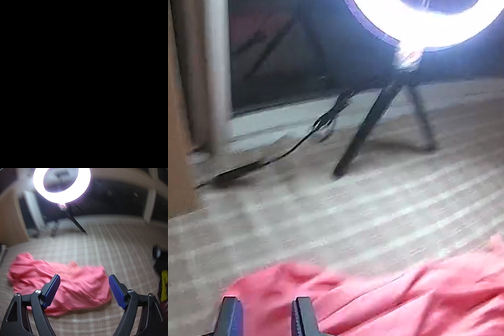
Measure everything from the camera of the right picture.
Q: Need depth of the checked carpet near 388,205 from the camera. I need it in centimeters. Round it.
A: 47 centimetres
Q: Need depth of pixel 396,222 from the camera. I need it in centimeters. Round it.
A: 45 centimetres
Q: Need depth of pixel 203,158 from the camera. I need it in centimeters. Round it.
A: 48 centimetres
Q: Need depth of pixel 419,260 from the camera. I need it in centimeters. Round it.
A: 41 centimetres
Q: Need depth of pixel 320,224 from the camera. I need it in centimeters. Round it.
A: 43 centimetres
Q: Need depth of pixel 287,181 from the camera. I need it in centimeters. Round it.
A: 47 centimetres
Q: is pixel 465,166 closer than 100 centimetres to the camera
Reply YES or NO.
A: YES
Q: Can you measure pixel 396,222 to the checked carpet near 388,205? I need it in centimeters. Round it.
A: 3 centimetres
